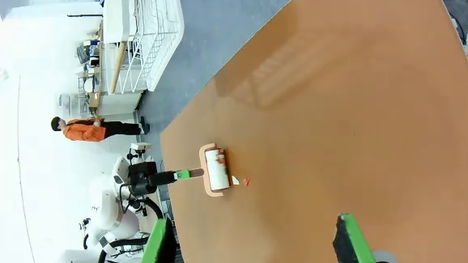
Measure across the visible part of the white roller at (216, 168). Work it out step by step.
Actual span ~ 10.3 cm
Endpoints: (213, 150), (220, 189)
Span in the image = sqrt((220 - 213)**2 + (189 - 150)**2) = 40 px
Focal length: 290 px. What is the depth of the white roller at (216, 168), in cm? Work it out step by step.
Distance = focal length * actual span / span in the image = 290 * 10.3 / 40 = 74.7 cm
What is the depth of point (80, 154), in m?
3.48
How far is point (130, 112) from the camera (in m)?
4.09
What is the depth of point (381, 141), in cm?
39.1
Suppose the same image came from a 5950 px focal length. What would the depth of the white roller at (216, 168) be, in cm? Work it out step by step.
Distance = focal length * actual span / span in the image = 5950 * 10.3 / 40 = 1532.1 cm
